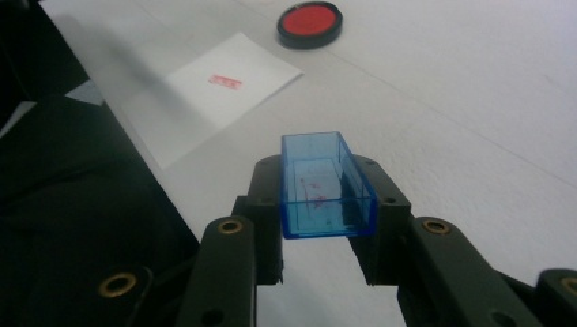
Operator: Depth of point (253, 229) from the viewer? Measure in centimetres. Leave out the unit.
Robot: 7.2
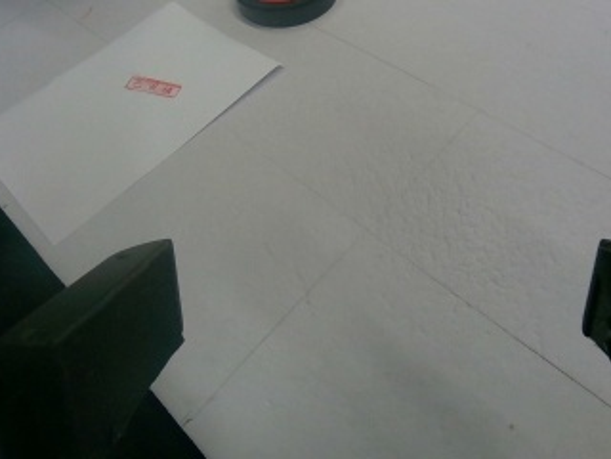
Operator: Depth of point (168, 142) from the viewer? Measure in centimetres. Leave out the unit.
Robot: 23.0
